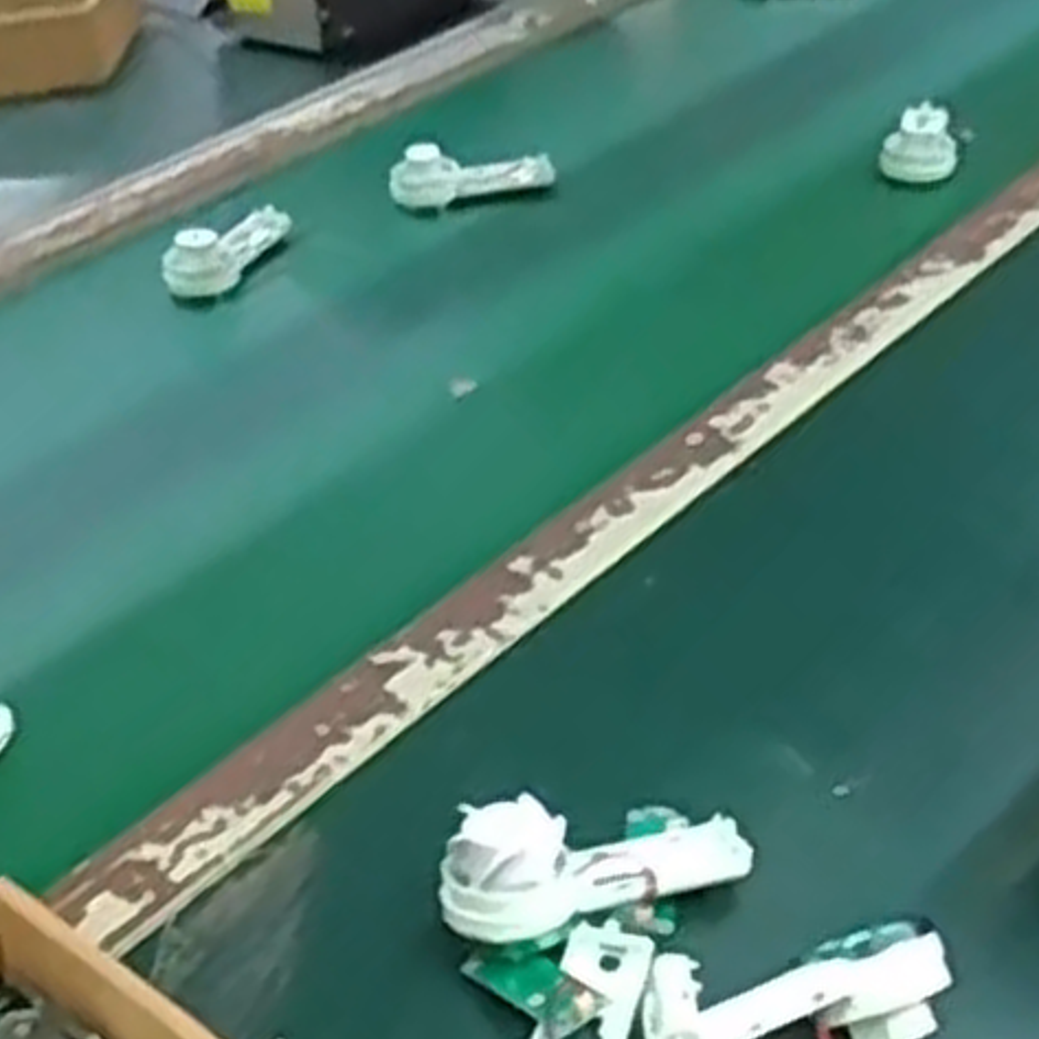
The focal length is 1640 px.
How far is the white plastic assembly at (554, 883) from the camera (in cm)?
49.1
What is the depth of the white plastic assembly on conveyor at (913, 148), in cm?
93.9
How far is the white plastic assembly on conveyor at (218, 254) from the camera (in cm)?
89.8
